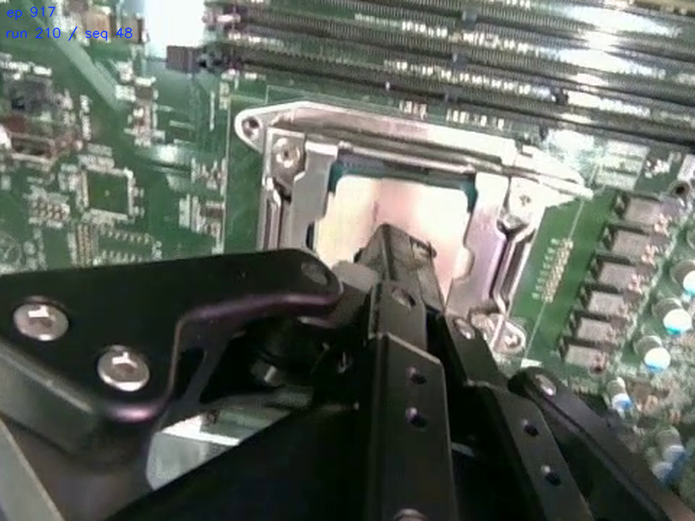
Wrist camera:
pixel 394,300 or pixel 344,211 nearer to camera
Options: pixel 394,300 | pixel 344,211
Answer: pixel 394,300
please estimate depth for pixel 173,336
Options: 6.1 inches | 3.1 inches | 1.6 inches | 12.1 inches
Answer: 3.1 inches
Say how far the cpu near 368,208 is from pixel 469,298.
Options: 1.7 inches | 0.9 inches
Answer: 1.7 inches
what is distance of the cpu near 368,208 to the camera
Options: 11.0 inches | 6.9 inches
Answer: 6.9 inches
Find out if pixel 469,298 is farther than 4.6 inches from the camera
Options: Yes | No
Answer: Yes
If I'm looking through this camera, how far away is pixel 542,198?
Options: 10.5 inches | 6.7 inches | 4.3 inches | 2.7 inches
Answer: 6.7 inches
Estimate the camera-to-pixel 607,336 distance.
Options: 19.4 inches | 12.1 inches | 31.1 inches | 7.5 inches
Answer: 7.5 inches
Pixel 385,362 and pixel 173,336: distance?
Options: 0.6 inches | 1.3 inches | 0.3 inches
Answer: 1.3 inches
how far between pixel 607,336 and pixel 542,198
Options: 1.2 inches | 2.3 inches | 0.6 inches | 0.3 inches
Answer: 2.3 inches
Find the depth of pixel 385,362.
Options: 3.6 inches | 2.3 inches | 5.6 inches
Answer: 3.6 inches
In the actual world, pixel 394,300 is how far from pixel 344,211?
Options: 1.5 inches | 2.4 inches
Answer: 2.4 inches
